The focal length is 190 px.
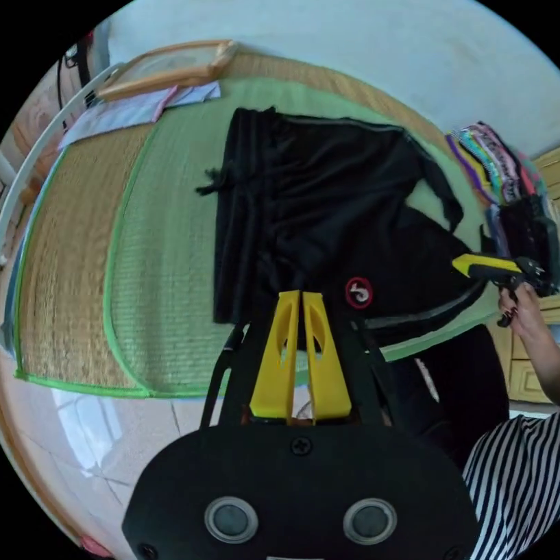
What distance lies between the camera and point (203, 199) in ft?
0.904

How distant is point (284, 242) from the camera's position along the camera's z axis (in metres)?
0.290

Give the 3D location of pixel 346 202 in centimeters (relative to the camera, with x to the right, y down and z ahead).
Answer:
(12.1, -14.8, 33.5)

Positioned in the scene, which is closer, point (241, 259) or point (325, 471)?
point (325, 471)

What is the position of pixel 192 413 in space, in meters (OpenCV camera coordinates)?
(-0.406, 0.568, 0.674)

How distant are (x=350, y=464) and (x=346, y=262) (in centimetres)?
29.4

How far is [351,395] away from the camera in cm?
5.9

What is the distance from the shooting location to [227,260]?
26.3cm

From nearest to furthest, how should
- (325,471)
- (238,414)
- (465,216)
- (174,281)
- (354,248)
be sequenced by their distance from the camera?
1. (325,471)
2. (238,414)
3. (174,281)
4. (354,248)
5. (465,216)

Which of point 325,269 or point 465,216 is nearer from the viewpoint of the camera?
point 325,269

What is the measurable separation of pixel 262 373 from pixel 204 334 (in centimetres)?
18.7

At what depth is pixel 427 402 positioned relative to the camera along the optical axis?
0.855 feet

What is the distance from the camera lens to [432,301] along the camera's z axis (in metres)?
0.327

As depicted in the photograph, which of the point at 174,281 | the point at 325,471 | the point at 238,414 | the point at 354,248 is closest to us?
the point at 325,471

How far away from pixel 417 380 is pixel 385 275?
23.5 centimetres

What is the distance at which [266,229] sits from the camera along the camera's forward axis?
0.289 meters

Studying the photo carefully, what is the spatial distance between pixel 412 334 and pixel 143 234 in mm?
478

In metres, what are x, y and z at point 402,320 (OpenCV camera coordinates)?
(0.220, 0.070, 0.298)

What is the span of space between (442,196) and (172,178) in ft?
2.358

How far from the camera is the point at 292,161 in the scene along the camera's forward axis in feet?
1.069

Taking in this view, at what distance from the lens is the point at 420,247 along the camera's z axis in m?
0.356

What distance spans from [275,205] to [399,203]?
0.966ft
